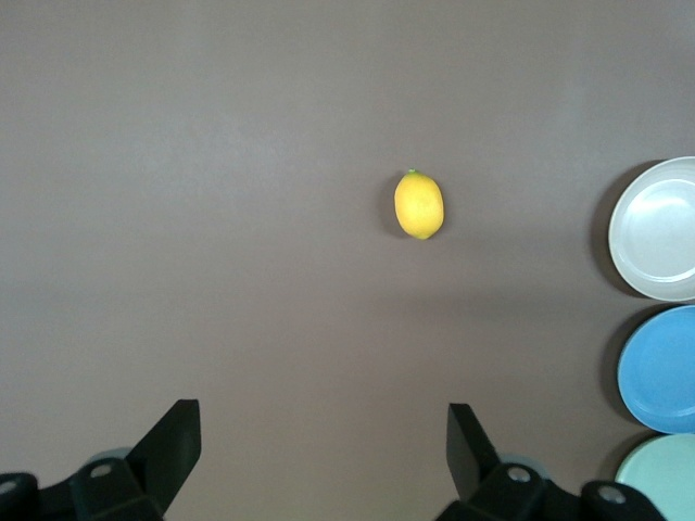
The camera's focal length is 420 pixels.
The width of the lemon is 59 mm.
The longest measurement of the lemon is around 91 mm.
